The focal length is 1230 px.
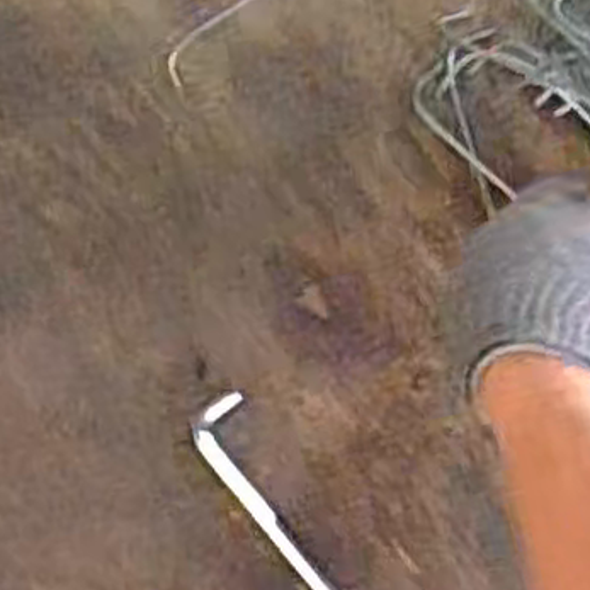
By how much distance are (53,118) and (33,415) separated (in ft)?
0.595

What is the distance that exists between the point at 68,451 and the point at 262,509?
10.2 cm

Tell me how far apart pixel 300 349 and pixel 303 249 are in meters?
0.058

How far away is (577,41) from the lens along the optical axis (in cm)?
69.0

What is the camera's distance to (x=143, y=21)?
73.5 cm

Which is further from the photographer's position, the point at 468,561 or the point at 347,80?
the point at 347,80

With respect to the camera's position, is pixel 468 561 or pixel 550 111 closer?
pixel 468 561

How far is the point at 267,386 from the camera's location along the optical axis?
639 mm

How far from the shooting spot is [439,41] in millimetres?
728

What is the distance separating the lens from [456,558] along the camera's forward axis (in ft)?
1.952

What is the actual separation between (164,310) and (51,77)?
16.3 cm

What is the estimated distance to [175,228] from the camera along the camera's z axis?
67.8cm

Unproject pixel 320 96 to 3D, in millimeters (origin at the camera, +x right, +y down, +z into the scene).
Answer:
(15, -115, 714)

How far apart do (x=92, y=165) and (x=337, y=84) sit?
0.488ft

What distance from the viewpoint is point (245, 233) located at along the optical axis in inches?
26.64

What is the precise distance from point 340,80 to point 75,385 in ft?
0.774

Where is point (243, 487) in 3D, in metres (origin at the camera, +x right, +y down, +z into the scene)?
(-0.026, 0.096, 0.615)

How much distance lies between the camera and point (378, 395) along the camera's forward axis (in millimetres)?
636

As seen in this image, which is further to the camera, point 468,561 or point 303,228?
point 303,228

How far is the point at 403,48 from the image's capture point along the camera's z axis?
72.8 centimetres

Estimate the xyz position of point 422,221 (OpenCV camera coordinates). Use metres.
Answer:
(0.069, -0.040, 0.672)
